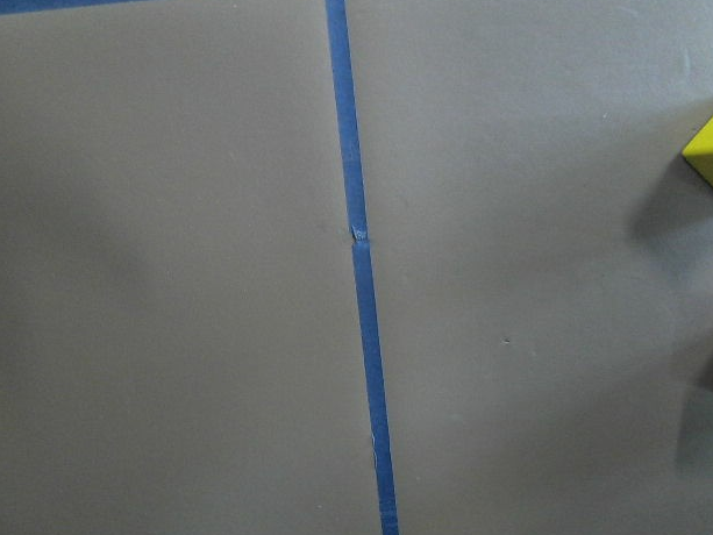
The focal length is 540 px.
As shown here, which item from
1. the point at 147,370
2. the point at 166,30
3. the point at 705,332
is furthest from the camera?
the point at 705,332

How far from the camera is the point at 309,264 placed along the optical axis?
0.964 ft

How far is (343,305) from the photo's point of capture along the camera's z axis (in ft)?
0.979

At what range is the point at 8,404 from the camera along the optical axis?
292 millimetres

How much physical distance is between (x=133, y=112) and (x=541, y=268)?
0.233 meters

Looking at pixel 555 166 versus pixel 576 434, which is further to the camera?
pixel 576 434

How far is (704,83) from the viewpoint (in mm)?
296

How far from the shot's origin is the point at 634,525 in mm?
332

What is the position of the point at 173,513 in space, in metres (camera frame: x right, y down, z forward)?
(-0.105, 0.142, 0.308)

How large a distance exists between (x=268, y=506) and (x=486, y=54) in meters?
0.279

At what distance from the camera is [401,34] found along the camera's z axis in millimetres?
281

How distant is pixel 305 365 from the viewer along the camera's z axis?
0.302m

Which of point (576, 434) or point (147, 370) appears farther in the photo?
point (576, 434)

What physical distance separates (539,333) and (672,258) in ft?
0.285

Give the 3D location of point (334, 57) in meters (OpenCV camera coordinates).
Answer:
(-0.011, -0.108, 0.280)

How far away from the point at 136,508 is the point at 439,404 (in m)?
0.183

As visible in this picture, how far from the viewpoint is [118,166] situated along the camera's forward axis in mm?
279

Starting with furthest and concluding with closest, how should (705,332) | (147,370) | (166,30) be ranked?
(705,332) → (147,370) → (166,30)

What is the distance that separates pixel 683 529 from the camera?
33.5cm

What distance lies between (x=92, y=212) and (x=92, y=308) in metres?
0.052

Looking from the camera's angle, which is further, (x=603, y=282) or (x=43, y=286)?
(x=603, y=282)

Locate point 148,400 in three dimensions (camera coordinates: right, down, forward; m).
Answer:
(-0.115, 0.074, 0.298)

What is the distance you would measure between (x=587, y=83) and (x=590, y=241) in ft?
0.279
